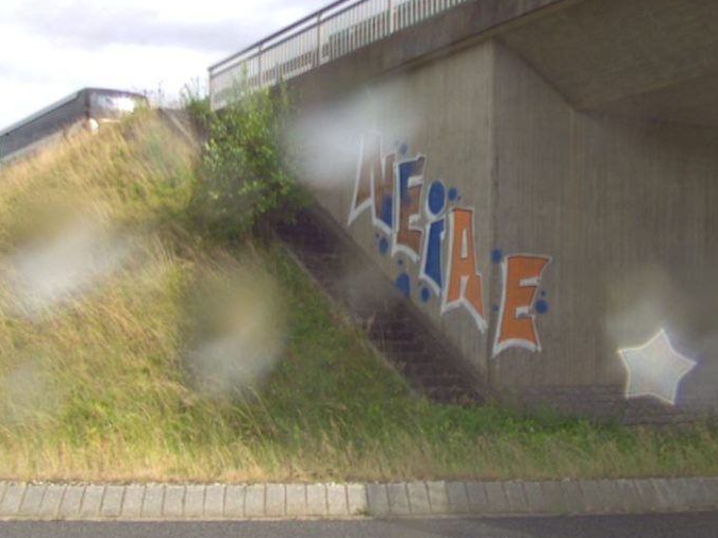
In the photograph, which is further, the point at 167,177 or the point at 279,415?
the point at 167,177

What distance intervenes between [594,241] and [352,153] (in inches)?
181

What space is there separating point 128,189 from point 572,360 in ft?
27.4

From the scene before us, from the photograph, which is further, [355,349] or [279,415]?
[355,349]

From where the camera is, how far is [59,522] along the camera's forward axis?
28.8 feet

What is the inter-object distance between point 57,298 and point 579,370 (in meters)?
8.17

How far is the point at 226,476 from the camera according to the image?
32.7 feet

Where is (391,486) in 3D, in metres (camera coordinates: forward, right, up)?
(9.46, 0.29, -1.91)

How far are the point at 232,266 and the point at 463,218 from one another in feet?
12.1

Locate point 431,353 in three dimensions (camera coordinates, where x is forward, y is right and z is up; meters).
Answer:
(16.26, 1.09, -1.26)

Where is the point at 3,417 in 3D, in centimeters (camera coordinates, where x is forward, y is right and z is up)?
(1345, -462, -187)

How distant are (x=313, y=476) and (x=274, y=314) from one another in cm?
599

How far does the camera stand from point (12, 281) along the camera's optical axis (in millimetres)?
16606

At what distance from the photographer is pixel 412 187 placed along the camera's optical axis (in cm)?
1752

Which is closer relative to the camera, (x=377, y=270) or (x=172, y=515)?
(x=172, y=515)

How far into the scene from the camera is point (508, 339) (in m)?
15.9

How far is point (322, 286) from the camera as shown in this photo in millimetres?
16917

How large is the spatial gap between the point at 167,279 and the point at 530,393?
5809 millimetres

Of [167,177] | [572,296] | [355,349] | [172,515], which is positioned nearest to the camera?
[172,515]

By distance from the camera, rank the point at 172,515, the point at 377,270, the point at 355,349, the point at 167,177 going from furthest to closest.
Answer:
the point at 167,177
the point at 377,270
the point at 355,349
the point at 172,515

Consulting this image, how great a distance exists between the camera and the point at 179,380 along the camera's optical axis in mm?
14043

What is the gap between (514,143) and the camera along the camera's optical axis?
16163mm

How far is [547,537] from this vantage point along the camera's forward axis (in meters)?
8.41
